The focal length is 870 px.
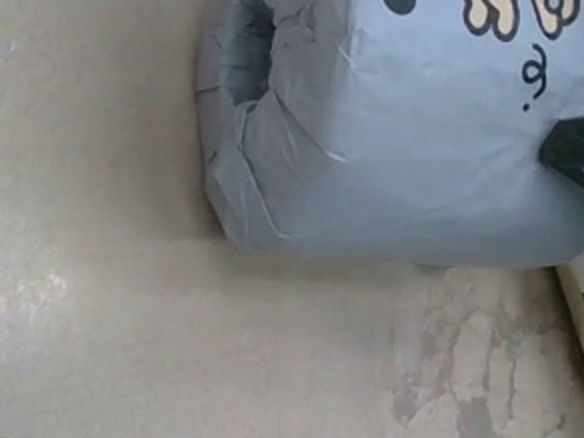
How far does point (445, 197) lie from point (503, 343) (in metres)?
0.17

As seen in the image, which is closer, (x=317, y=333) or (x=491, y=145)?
(x=491, y=145)

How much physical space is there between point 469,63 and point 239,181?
7.3 cm

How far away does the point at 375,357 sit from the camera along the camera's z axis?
334mm

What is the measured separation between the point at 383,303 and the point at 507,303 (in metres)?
0.09

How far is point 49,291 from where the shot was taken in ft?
0.82

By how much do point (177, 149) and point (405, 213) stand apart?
0.285ft

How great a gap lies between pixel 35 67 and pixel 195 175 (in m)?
0.06

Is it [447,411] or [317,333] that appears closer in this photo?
[317,333]

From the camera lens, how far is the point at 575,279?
402 millimetres

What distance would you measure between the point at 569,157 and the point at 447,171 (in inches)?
1.40

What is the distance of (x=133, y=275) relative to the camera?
270 mm

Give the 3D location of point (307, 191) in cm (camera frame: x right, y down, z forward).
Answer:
(0.4, -0.7, 23.5)

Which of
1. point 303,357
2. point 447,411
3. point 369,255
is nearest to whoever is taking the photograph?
point 369,255

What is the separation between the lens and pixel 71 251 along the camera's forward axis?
25.7 centimetres

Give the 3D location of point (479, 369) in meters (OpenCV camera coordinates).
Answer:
(0.083, 0.067, 0.377)

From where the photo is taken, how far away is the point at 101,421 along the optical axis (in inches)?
9.90

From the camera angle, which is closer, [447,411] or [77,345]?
[77,345]

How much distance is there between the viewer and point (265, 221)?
0.820ft

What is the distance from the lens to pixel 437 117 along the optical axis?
9.11 inches

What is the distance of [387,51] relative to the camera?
0.719ft

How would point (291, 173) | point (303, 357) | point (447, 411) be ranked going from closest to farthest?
point (291, 173), point (303, 357), point (447, 411)

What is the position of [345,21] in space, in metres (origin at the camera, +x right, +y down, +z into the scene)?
(0.013, -0.047, 0.216)
